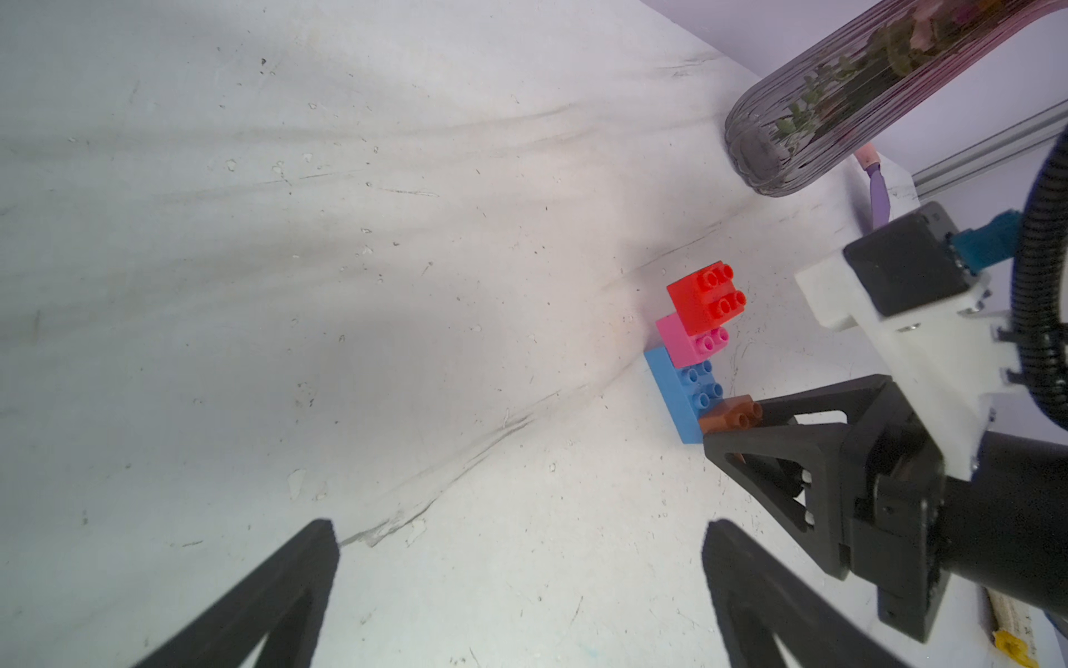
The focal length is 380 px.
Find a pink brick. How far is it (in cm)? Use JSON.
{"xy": [687, 349], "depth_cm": 22.6}
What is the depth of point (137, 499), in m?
0.137
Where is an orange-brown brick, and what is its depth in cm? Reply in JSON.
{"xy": [736, 413], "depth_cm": 22.8}
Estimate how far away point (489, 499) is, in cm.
19.0
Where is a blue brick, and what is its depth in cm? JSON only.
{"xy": [691, 393], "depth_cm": 24.1}
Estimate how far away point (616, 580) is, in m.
0.208
